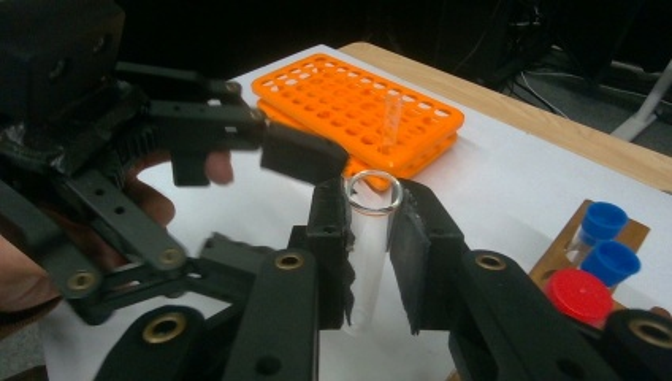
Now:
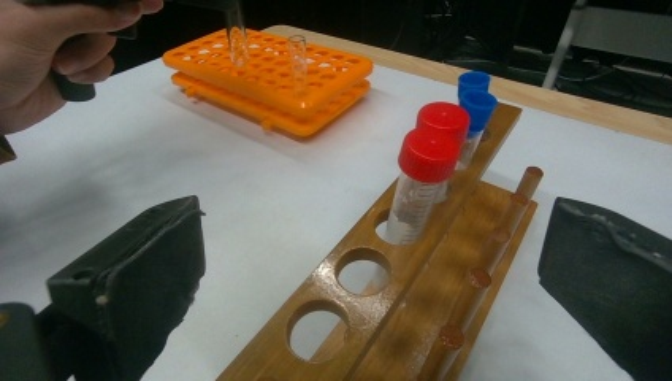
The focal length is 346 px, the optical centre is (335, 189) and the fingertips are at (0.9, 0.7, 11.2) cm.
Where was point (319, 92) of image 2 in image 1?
[407, 149]
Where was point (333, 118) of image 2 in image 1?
[415, 173]
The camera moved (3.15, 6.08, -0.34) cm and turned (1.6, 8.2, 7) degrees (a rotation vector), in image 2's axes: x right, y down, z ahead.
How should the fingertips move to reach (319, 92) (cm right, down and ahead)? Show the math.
In image 1: (407, 149)
Lens distortion: small
Without the rotation = (407, 149) rotated by (-1.6, -8.2, -7) degrees = (352, 154)
Disparity in y = 154 - 92 = 62 px
Pixels from centre = 154 - 189 = -35 px
Depth = (focal length * move down - pixels from centre * move ahead) / disparity = (346 * 6.08 - (-35) * (-0.34)) / 62 = (2103.68 - 11.9) / 62 = 2091.78 / 62 = 33.7 cm
Right of the camera = (x - centre x) * depth / focal length = (319 - 335) * 33.7 / 346 = -1.6 cm
Down from the camera = (y - centre y) * depth / focal length = (92 - 189) * 33.7 / 346 = -9.4 cm
Offset = (right, down, depth) - fingertips = (-1.6, -9.4, 33.7) - (0.9, 0.7, 11.2) = (-2.5, -10.1, 22.5) cm
Between the fingers? no
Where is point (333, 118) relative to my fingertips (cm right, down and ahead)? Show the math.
In image 1: (415, 173)
Lens distortion: small
Without the rotation = (415, 173) rotated by (-1.6, -8.2, -7) degrees = (362, 176)
Disparity in y = 176 - 118 = 58 px
Pixels from centre = 176 - 189 = -13 px
Depth = (focal length * move down - pixels from centre * move ahead) / disparity = (346 * 6.08 - (-13) * (-0.34)) / 58 = (2103.68 - 4.42) / 58 = 2099.26 / 58 = 36.2 cm
Right of the camera = (x - centre x) * depth / focal length = (333 - 335) * 36.2 / 346 = -0.2 cm
Down from the camera = (y - centre y) * depth / focal length = (118 - 189) * 36.2 / 346 = -7.4 cm
Offset = (right, down, depth) - fingertips = (-0.2, -7.4, 36.2) - (0.9, 0.7, 11.2) = (-1.1, -8.1, 25.0) cm
Between the fingers? no
